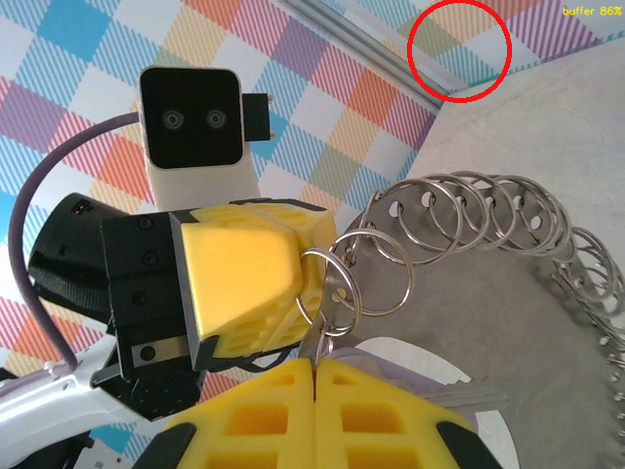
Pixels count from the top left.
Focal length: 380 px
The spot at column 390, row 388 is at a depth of 0.074 m.
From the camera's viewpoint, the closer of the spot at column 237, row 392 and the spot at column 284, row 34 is the spot at column 237, row 392.
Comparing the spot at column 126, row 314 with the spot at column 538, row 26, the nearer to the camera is the spot at column 126, row 314.
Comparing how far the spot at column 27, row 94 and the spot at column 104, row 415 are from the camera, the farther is the spot at column 27, row 94.
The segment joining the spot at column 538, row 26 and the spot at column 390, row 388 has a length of 0.615 m.
